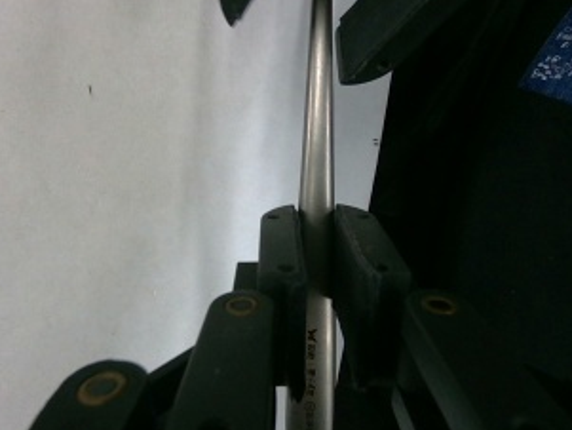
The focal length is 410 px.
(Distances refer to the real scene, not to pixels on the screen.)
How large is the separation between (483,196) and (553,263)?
0.138 ft

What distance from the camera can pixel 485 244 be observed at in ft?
0.664

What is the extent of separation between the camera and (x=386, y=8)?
100mm

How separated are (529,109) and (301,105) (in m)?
0.114

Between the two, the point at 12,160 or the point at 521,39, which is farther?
the point at 521,39

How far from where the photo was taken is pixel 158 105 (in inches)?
5.96

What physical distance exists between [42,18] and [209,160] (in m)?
0.076

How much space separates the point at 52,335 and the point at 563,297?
212 mm

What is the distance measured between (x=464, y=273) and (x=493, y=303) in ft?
0.062

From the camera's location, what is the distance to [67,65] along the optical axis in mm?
145

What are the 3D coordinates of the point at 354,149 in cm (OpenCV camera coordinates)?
(2.7, -2.6, 16.6)

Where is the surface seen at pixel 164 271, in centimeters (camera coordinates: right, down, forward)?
(-4.6, 2.1, 15.5)

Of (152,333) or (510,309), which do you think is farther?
(510,309)

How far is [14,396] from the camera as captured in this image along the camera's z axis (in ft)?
0.486

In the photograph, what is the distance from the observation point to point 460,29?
0.690 ft

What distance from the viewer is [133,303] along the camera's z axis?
0.154 metres

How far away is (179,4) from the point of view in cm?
15.1

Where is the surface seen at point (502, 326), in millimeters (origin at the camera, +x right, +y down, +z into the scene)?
(105, 54, 201)

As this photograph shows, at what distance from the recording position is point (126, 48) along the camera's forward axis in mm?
148

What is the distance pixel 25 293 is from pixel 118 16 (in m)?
0.106
